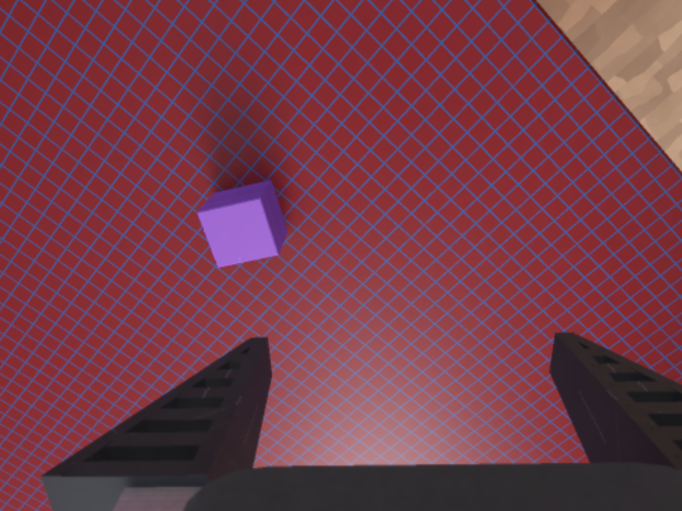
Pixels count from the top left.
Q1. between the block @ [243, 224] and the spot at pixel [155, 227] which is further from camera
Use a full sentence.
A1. Given the block @ [243, 224] and the spot at pixel [155, 227], the farther one from the lens is the spot at pixel [155, 227].

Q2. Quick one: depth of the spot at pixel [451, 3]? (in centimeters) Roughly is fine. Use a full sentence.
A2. From where the picture was taken, the spot at pixel [451, 3] is about 22 centimeters away.

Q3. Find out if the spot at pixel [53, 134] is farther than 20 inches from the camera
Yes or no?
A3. no

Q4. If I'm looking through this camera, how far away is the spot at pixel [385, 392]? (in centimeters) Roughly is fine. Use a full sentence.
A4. The camera sees the spot at pixel [385, 392] at a depth of 30 centimeters.

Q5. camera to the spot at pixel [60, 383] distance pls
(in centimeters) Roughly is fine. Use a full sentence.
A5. The distance between the lens and the spot at pixel [60, 383] is 31 centimeters.

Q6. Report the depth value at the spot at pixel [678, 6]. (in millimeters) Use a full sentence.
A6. The depth of the spot at pixel [678, 6] is 939 millimeters.

